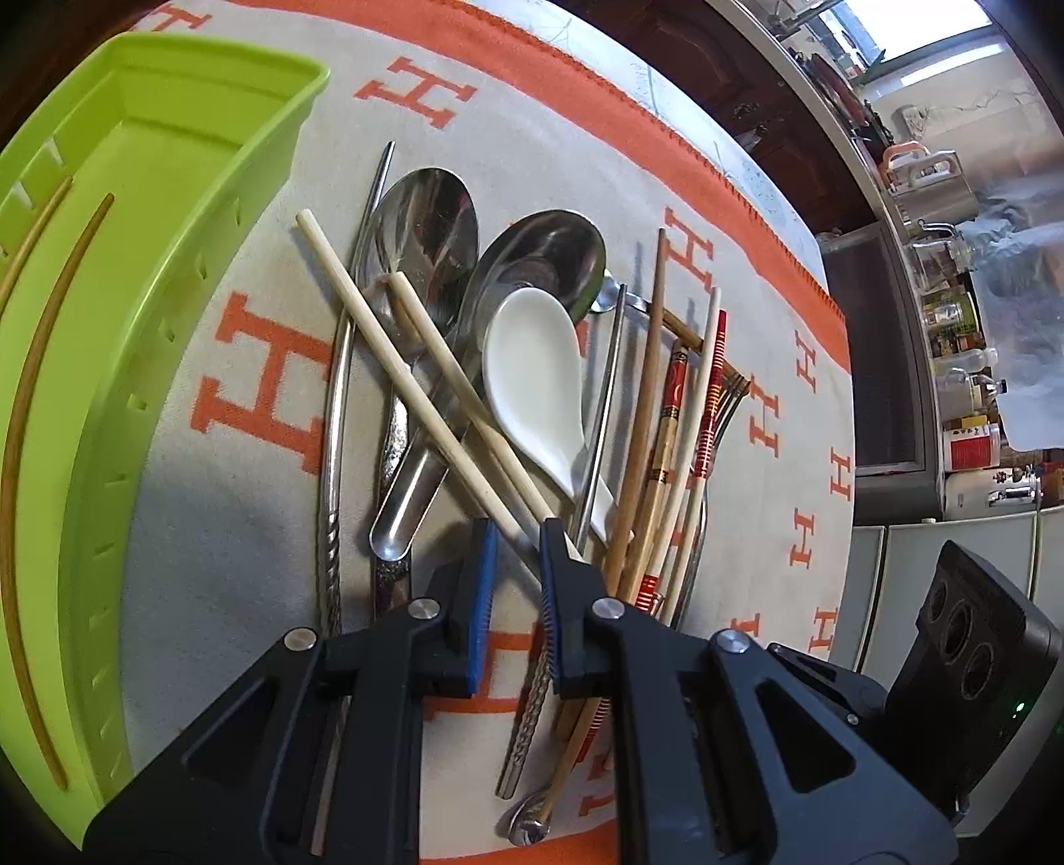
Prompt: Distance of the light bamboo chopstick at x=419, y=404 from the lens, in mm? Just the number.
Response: 120

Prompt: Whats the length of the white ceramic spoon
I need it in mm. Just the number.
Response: 57

